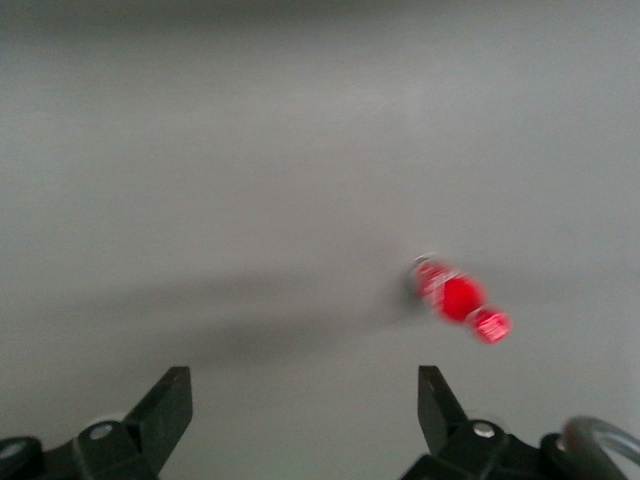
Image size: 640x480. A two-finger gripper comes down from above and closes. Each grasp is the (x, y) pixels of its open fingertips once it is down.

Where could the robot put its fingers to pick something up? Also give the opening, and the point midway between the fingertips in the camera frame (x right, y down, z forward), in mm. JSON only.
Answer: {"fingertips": [[455, 332], [486, 291]], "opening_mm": 50, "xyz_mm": [142, 69, 372]}

